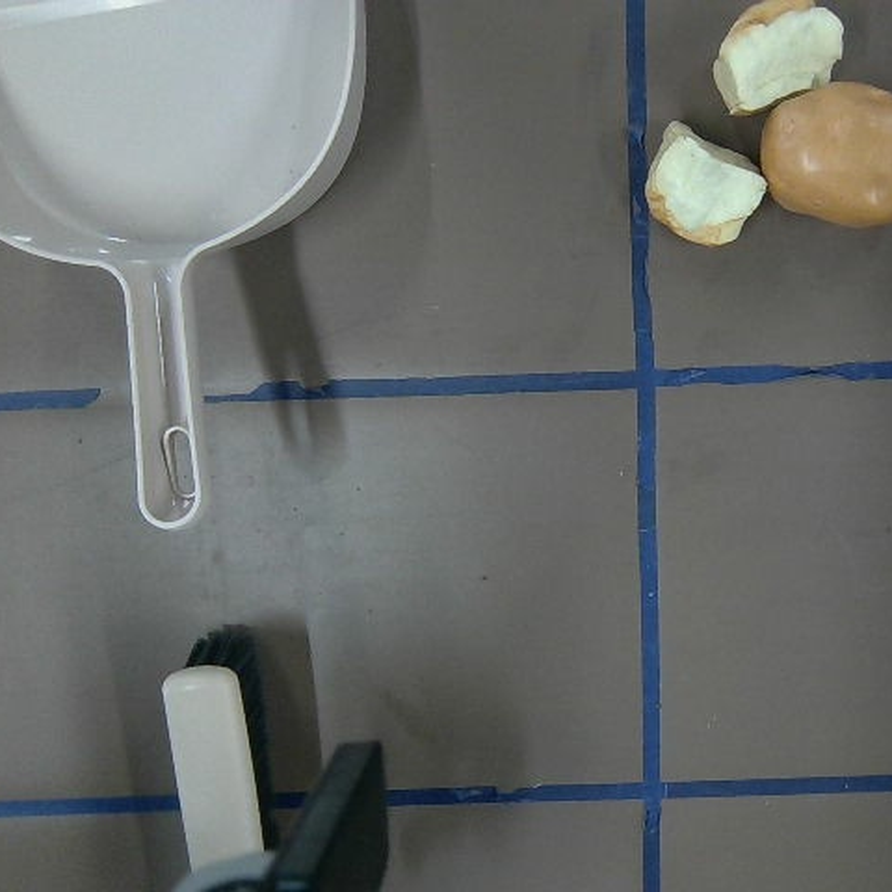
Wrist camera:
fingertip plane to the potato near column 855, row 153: 0.284 metres
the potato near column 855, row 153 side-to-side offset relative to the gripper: right by 0.124 metres
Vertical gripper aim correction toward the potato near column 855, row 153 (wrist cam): up
